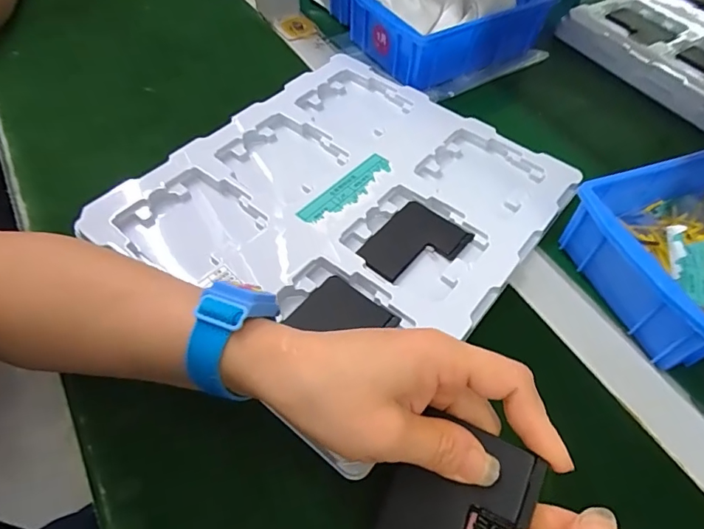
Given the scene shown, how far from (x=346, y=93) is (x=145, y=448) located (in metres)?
0.370

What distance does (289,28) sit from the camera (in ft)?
1.763

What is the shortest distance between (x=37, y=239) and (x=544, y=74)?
57.8cm

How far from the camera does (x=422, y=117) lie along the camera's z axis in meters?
0.450

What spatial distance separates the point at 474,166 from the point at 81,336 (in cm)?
34.0

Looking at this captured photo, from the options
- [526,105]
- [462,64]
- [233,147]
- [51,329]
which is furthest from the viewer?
[526,105]

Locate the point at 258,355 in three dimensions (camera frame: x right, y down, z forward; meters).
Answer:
(-0.042, 0.041, 0.210)

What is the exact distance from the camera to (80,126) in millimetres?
458

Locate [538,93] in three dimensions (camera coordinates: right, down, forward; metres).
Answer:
(0.238, -0.219, 0.598)

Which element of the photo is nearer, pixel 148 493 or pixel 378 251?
pixel 148 493

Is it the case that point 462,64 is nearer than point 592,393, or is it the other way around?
point 592,393

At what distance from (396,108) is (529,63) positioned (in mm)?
186

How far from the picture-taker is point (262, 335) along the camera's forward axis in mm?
218

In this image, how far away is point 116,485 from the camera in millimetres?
259

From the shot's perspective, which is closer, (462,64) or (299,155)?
(299,155)

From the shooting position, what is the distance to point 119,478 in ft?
0.857

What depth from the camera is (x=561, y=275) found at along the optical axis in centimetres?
36.7

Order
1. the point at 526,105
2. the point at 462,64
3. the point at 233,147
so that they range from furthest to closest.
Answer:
the point at 526,105
the point at 462,64
the point at 233,147

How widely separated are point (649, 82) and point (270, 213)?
44.0cm

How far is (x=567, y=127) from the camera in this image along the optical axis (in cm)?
51.3

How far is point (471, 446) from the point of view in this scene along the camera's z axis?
0.671ft

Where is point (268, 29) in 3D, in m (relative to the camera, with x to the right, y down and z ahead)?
(-0.097, -0.276, 0.549)

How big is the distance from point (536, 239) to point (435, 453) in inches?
9.07
